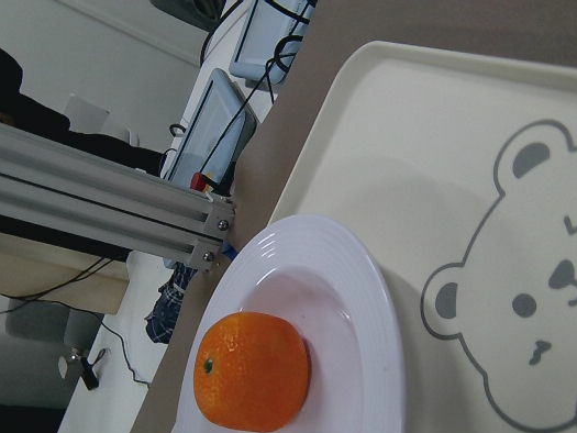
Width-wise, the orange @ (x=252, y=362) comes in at 6.2 cm.
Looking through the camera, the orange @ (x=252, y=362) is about 26.2 cm away.
